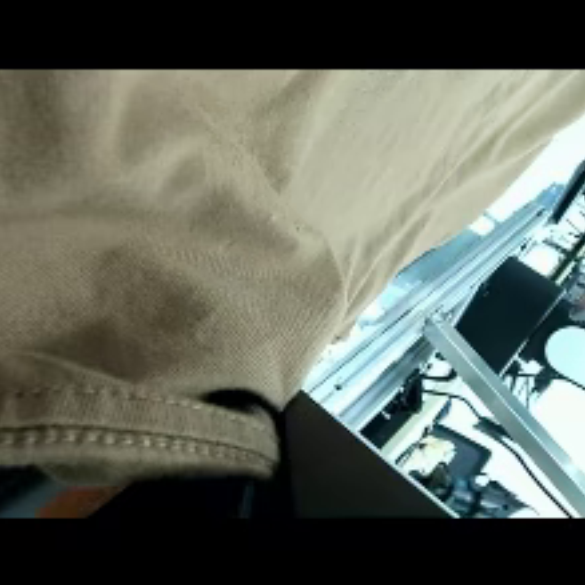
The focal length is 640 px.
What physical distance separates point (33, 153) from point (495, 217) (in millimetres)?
623

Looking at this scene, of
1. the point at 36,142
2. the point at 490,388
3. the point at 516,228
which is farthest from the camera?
the point at 516,228

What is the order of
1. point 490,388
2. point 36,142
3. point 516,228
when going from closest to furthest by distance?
point 36,142
point 490,388
point 516,228

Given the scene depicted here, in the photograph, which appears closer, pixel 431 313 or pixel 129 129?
pixel 129 129

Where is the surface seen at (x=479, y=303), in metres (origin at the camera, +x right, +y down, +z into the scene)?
(0.205, 0.012, 0.710)

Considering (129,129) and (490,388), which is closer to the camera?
(129,129)

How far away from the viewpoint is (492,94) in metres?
0.341

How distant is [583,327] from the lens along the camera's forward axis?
2.227 ft

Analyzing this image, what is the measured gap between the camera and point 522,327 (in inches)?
27.03

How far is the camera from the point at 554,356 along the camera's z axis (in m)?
0.688

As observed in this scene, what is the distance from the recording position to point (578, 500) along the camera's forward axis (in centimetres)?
48.6

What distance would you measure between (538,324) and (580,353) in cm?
5.1

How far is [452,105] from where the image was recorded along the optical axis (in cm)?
30.9

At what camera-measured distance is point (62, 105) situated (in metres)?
0.125

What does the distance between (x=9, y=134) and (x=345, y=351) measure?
1.279ft

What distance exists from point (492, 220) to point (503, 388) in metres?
0.220

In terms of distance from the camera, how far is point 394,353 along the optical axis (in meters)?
0.557

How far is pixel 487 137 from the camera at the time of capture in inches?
15.04

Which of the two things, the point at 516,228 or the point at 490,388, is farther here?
the point at 516,228

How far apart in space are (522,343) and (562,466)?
21.5 cm

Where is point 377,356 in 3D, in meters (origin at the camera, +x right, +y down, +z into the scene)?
(0.071, 0.053, 0.534)

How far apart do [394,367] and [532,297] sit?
0.539 ft

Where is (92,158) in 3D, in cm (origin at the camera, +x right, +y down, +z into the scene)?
(-4.3, -2.8, 13.5)
